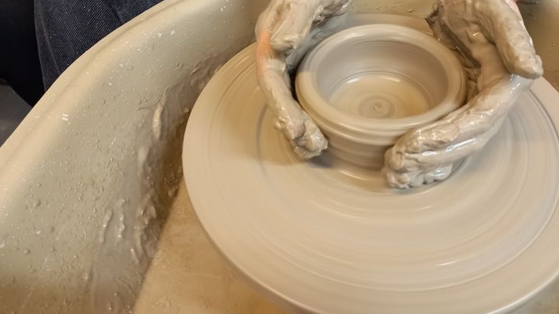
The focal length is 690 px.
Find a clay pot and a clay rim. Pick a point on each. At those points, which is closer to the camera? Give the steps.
Clay pot: at (377, 89), depth ≈ 55.1 cm
Clay rim: at (371, 124), depth ≈ 46.2 cm
Compare the depths: 46.2 < 55.1
Answer: clay rim
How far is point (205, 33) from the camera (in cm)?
61.3
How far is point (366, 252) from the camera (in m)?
0.45
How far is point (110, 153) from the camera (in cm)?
54.1
